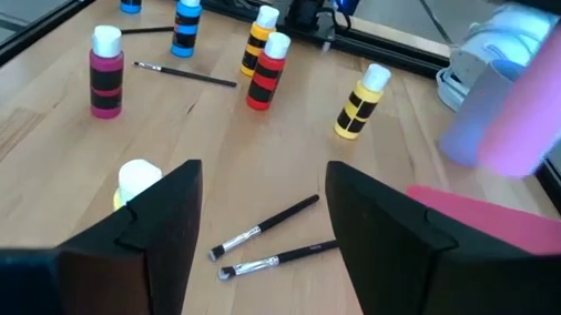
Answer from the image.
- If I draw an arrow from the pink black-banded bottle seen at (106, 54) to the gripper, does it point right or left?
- right
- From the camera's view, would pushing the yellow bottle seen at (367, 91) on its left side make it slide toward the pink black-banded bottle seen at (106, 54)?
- no
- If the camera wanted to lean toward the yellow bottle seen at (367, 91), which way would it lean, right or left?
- right
